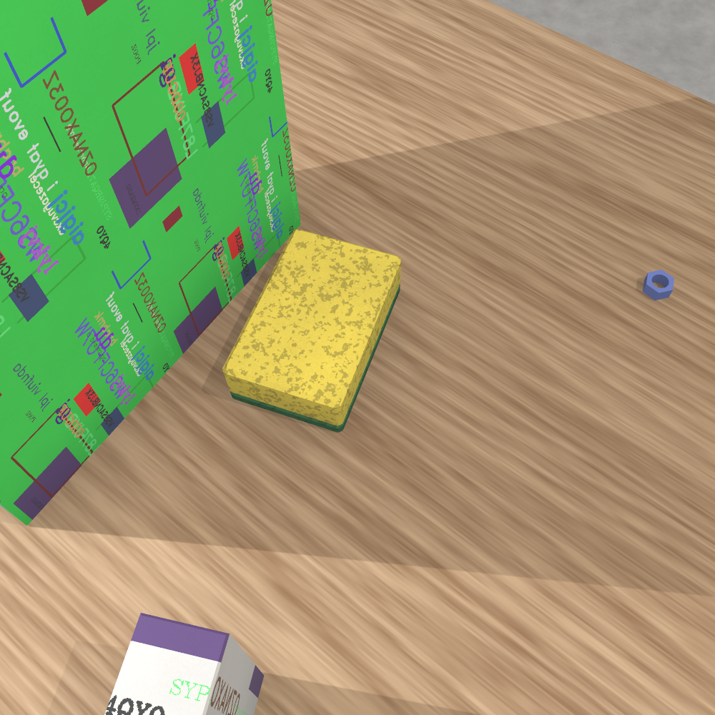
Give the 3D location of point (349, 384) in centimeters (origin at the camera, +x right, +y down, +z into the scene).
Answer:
(-0.4, 1.2, 33.9)

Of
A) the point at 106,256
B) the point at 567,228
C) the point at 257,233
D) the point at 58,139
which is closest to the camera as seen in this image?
the point at 58,139

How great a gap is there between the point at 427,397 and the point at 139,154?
6.56 inches

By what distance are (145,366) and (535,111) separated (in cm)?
27.0

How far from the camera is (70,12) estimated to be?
226 millimetres

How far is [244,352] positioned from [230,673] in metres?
0.145

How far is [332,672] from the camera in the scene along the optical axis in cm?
30.4

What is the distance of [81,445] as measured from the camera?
1.120 ft

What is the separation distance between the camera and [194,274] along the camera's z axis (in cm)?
35.2

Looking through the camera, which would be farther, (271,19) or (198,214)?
(198,214)

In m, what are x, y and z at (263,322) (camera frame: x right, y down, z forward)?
(-0.043, -0.016, 0.354)

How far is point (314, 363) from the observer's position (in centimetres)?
34.3

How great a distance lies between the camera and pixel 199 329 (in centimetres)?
38.0

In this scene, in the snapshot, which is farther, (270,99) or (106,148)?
(270,99)

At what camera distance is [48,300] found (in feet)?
0.913

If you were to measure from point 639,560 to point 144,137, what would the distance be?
256 mm

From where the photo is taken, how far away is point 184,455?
0.352 m
